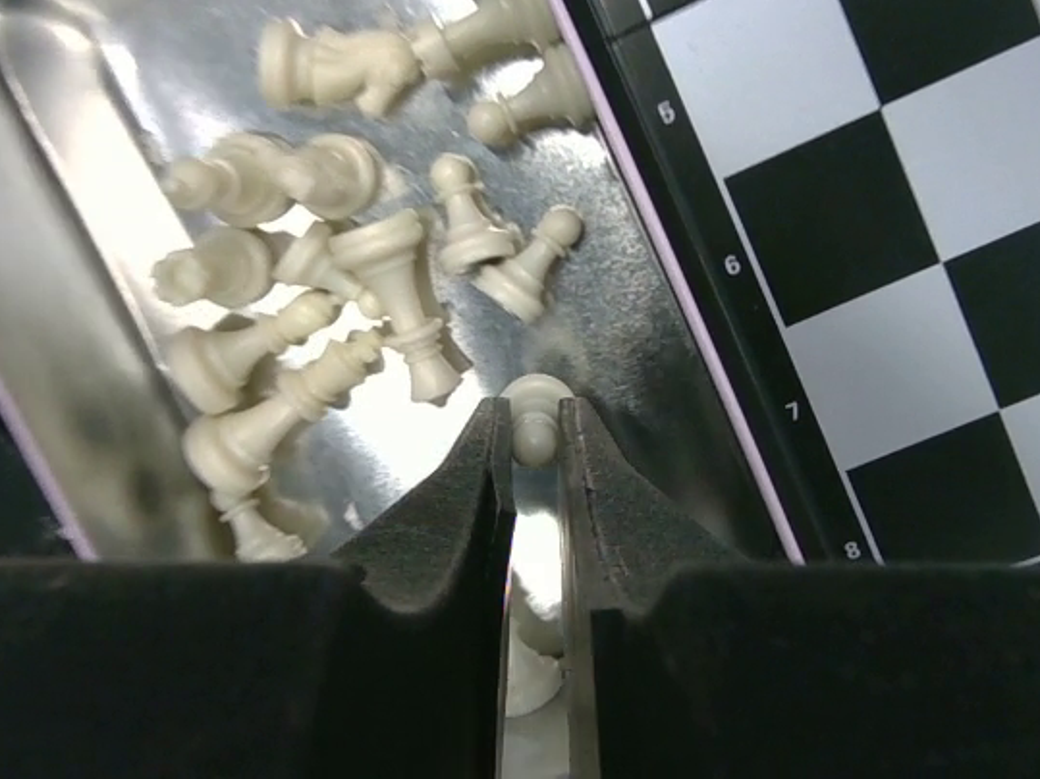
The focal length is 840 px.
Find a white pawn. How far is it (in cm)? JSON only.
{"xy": [514, 278], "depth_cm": 16.9}
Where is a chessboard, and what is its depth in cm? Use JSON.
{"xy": [975, 66], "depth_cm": 15.2}
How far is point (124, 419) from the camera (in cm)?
17.8
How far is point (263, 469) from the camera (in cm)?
18.1
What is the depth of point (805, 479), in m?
0.168
